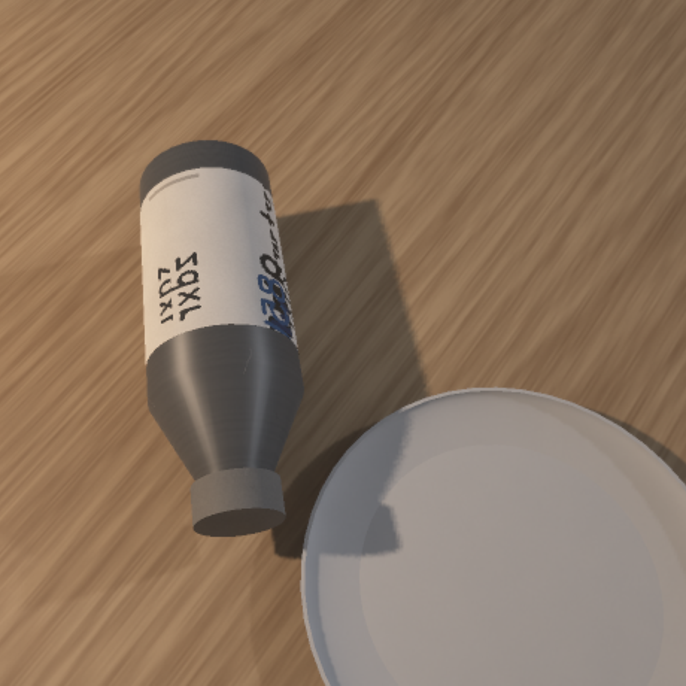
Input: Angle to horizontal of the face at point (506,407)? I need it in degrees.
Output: 25°
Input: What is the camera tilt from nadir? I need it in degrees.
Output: 29°
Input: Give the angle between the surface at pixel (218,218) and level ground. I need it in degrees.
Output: 16°
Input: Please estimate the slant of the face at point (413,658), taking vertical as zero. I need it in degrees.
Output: 90°
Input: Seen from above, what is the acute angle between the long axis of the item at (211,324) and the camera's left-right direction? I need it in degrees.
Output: 80°
